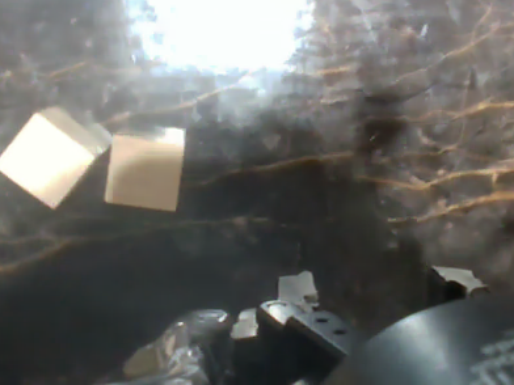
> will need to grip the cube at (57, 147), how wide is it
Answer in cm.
Roughly 3.0 centimetres.
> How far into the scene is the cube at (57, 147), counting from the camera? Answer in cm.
Approximately 24.6 centimetres.
